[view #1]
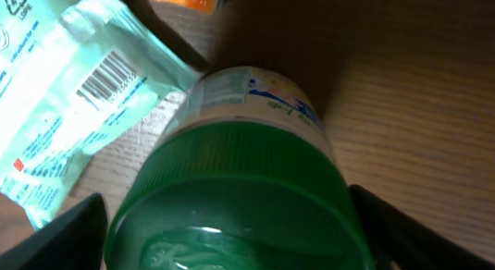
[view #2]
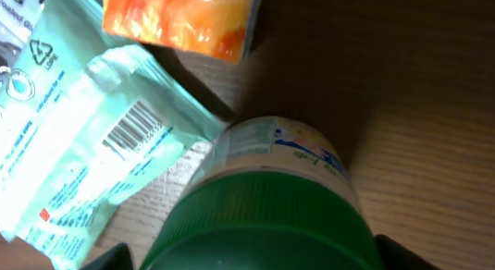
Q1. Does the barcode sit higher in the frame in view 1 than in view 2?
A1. yes

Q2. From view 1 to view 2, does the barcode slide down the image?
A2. yes

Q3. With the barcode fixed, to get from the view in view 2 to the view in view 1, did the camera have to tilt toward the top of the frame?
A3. no

